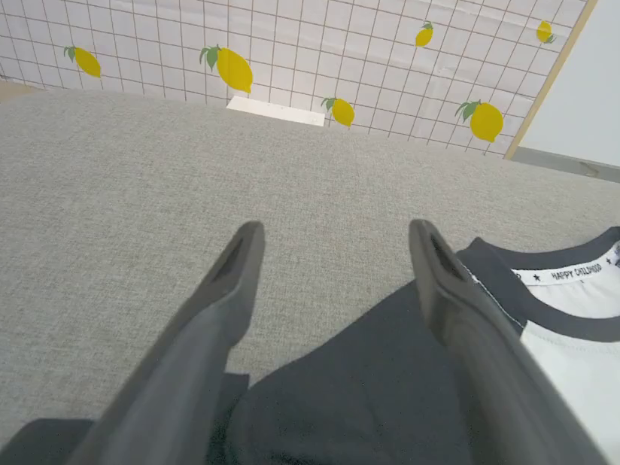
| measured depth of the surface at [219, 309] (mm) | 80 |
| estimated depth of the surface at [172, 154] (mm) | 271 |
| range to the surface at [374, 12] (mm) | 682 |
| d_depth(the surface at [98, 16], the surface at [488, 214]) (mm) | 462 |
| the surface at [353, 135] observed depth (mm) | 352 |
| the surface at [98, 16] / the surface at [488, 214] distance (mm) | 856 |
